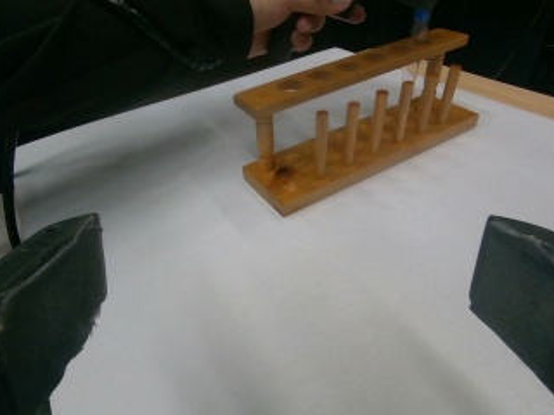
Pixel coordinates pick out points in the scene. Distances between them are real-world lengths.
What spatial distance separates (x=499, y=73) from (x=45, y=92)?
157.4 cm

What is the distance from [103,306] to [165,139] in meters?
0.228

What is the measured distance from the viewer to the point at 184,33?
0.293 m

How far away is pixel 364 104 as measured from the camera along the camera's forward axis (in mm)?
460

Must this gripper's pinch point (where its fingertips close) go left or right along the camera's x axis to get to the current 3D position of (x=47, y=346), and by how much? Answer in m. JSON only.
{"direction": "left", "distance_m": 0.041}

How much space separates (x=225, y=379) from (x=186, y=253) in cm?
10.6

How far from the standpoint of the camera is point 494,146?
1.227ft

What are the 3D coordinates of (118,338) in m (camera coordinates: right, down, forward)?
(-0.100, 0.083, 0.229)

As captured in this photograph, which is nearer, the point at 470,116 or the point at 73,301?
the point at 73,301

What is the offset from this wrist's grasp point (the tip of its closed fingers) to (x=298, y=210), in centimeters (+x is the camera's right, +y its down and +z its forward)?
(1.7, -0.6, 20.2)

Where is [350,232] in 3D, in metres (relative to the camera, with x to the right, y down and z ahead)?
(0.055, 0.019, 0.292)

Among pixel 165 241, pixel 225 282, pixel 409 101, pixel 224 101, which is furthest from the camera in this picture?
pixel 224 101

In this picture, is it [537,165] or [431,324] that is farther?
[537,165]

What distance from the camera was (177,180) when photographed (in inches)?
14.11

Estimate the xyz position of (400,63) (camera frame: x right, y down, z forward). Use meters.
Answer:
(0.108, -0.128, 0.340)

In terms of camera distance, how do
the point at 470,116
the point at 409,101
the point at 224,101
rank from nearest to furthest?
the point at 409,101
the point at 470,116
the point at 224,101

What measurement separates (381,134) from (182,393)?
257mm

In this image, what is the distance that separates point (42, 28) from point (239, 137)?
0.213m

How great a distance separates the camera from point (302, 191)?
0.312 meters

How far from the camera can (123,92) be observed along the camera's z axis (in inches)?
11.59

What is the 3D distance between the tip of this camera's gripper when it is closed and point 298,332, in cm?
13.4

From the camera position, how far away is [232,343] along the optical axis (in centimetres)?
22.4

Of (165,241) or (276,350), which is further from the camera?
(165,241)

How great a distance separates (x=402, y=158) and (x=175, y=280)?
23.2 cm

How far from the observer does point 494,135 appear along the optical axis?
388 mm

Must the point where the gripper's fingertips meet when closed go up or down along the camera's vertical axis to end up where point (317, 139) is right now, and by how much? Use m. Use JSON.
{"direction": "up", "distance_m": 0.063}

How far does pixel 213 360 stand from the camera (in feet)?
0.708
